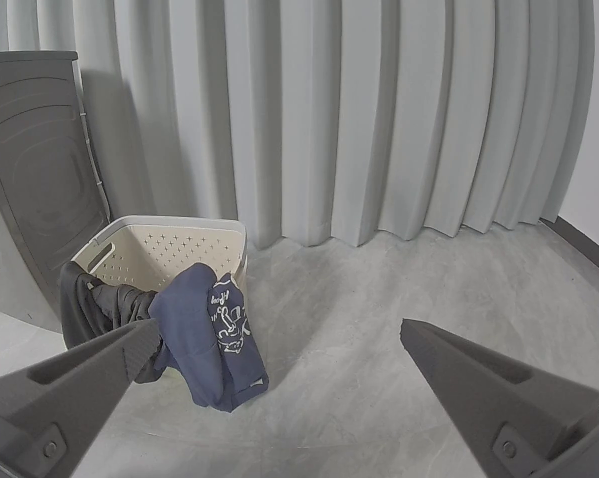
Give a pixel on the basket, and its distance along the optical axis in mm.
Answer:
(169,248), 673 mm

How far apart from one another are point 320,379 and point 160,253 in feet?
1.807

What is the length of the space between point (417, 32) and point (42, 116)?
1.213m

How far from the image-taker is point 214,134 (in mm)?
825

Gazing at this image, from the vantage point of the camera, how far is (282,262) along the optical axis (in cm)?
105.1

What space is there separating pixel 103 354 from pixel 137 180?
1.105 m

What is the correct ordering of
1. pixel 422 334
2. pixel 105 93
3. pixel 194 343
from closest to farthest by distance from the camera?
1. pixel 422 334
2. pixel 194 343
3. pixel 105 93

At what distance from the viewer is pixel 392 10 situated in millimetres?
640

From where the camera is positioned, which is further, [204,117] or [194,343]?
[204,117]

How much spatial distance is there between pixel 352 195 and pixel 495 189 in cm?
68.8

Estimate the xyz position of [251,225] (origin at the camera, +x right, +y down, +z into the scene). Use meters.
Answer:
(-0.197, -0.054, 1.060)

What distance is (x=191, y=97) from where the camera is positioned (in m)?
0.752

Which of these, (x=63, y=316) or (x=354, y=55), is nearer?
(x=63, y=316)

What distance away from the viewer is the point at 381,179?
1.010 metres

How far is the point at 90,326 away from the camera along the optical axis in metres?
0.438

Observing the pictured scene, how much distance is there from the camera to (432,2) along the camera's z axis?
592mm

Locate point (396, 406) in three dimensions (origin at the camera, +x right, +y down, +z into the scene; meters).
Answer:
(0.242, 0.421, 0.590)

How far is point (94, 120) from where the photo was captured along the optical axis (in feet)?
2.323
